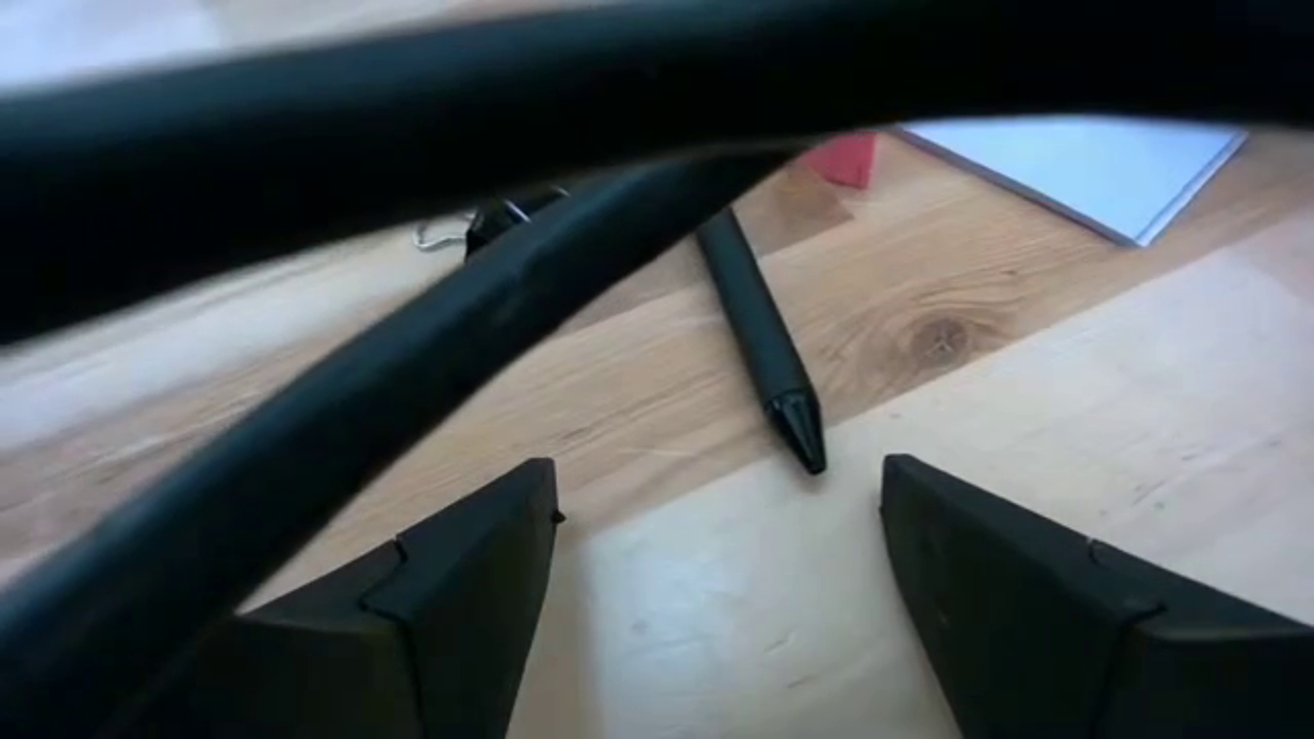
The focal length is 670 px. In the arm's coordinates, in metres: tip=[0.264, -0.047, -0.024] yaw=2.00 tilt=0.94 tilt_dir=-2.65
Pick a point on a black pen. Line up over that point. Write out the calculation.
Black pen: at (760, 349)
Spot straight below the gripper: (722, 492)
Offset right in the image ~ 0.007 m
Offset up in the image ~ 0.023 m
Image right, in the arm's axes = (cos(yaw), sin(yaw)) = (cos(2.00), sin(2.00)) = (-0.416, 0.909)
Image up, in the arm's axes = (-sin(yaw), cos(yaw)) = (-0.909, -0.416)
Move = offset right * image right + offset up * image up = 0.007 * (-0.416, 0.909) + 0.023 * (-0.909, -0.416) = (-0.024, -0.003) m
Goal = tip + move = (0.264, -0.047) + (-0.024, -0.003) = (0.240, -0.050) m
Distance to move = sqrt((-0.024)**2 + (-0.003)**2) = 0.024 m
Lined up before moving (within 0.02 m)? 0.024 >= 0.02, so no
